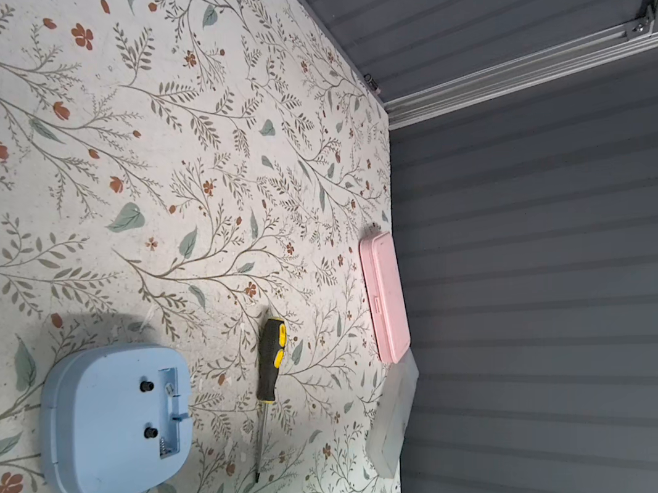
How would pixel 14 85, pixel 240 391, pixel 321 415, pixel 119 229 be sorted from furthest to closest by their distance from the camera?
pixel 321 415 → pixel 240 391 → pixel 119 229 → pixel 14 85

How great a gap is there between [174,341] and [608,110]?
73.8cm

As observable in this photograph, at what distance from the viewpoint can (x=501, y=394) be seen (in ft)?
2.269

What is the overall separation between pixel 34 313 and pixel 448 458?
0.683m

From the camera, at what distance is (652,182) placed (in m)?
0.652

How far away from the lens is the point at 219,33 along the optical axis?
1.437 ft

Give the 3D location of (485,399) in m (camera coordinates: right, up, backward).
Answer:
(0.267, -0.247, -0.702)

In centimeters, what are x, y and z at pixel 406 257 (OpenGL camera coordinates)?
(15.2, -2.4, -83.0)

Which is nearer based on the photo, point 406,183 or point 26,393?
point 26,393

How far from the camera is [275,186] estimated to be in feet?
1.608

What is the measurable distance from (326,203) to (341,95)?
189 millimetres

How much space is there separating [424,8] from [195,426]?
62.1 cm

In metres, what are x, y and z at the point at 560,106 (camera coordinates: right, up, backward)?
(0.392, 0.219, -0.745)

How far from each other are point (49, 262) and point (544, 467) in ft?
2.347

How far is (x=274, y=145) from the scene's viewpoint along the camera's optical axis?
1.644 feet

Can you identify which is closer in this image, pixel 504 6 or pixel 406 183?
pixel 504 6

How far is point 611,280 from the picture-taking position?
65.1 cm

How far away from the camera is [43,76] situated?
0.277 meters

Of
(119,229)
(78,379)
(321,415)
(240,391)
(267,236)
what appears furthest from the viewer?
(321,415)

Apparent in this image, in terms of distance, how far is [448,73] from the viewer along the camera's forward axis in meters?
0.789

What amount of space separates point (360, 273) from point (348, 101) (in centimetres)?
26.3

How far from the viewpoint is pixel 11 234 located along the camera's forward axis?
24.4 centimetres

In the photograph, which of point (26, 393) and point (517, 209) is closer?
point (26, 393)
